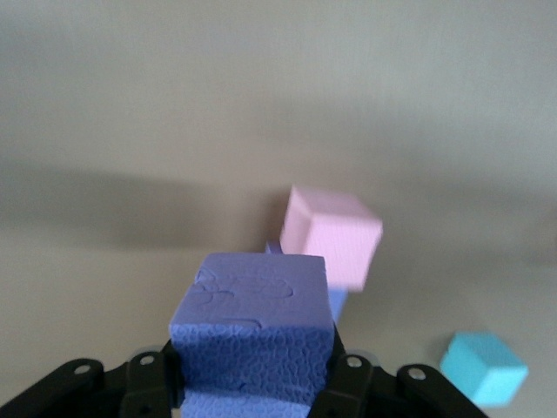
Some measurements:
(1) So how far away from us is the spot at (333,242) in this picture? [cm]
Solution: 25.1 cm
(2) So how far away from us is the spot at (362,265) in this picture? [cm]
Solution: 26.3 cm
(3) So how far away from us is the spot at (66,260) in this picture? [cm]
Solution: 29.1 cm
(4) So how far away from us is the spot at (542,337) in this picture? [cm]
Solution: 47.3 cm
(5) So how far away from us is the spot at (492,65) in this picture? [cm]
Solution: 29.1 cm
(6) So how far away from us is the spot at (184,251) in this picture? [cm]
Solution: 30.9 cm
